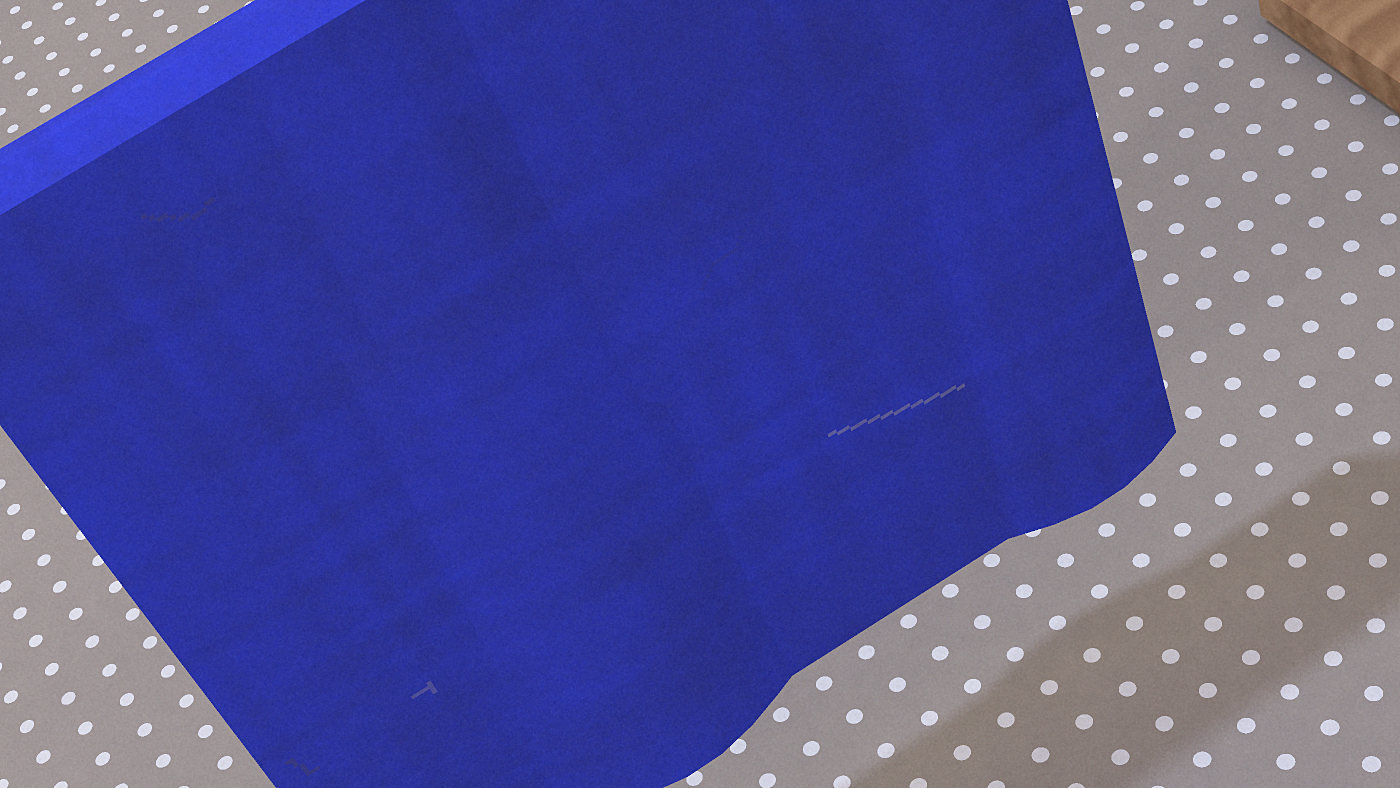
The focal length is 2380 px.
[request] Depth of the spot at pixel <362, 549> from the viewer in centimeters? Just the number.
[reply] 29.4
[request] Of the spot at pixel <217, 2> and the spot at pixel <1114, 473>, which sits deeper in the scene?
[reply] spot at pixel <217, 2>
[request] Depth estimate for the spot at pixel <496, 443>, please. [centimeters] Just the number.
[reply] 29.2
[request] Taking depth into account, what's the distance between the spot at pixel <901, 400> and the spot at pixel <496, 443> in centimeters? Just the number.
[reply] 6.1
